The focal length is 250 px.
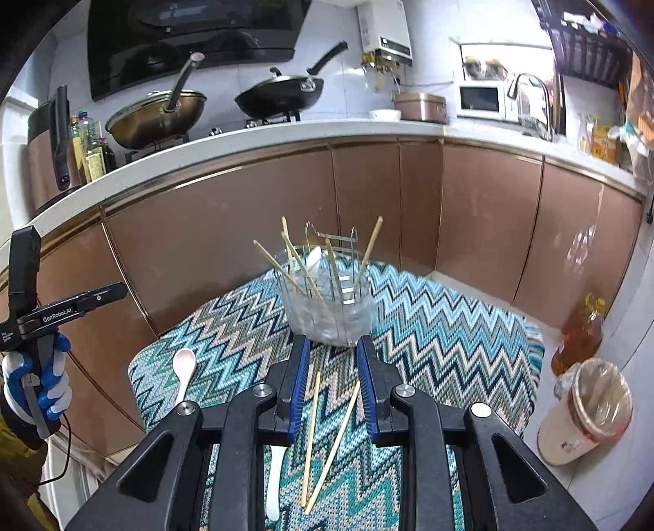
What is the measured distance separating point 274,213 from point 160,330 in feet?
1.289

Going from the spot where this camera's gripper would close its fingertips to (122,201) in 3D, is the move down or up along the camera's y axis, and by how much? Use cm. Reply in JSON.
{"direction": "up", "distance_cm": 18.1}

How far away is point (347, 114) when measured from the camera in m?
1.175

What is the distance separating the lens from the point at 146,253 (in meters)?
0.409

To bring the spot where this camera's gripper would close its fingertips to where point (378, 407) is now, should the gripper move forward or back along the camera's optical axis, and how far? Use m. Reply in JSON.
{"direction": "back", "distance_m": 0.057}

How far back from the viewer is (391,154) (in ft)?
2.394

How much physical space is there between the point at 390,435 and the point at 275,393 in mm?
40

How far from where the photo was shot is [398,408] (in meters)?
0.073

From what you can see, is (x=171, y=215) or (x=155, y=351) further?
(x=171, y=215)

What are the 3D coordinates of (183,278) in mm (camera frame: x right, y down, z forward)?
(-327, 1, 485)

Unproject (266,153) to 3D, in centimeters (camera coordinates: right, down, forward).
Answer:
(-14.5, -27.4, 49.4)

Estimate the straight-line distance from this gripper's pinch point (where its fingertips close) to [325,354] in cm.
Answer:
25.8

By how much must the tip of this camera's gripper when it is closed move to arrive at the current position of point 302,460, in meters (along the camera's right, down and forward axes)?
(-0.035, 0.170, 0.101)

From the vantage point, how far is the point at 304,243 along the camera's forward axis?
0.662 m

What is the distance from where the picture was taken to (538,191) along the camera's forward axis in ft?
2.123

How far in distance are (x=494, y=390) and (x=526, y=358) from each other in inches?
3.70

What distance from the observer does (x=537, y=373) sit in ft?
0.887

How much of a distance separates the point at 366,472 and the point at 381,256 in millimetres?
760

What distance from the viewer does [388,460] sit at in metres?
0.222

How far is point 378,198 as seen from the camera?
2.538ft

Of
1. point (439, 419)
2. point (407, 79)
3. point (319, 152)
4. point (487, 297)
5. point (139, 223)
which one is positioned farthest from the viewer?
point (407, 79)

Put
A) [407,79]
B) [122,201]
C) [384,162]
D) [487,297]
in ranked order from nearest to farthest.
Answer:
[122,201] < [384,162] < [487,297] < [407,79]

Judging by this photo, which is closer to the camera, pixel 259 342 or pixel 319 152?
pixel 259 342

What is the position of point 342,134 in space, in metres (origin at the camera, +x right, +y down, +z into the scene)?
(0.026, -0.377, 0.587)

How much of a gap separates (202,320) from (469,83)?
5.612 ft

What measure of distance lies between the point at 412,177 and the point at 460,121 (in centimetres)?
84.6

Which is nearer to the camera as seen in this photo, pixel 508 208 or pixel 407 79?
pixel 508 208
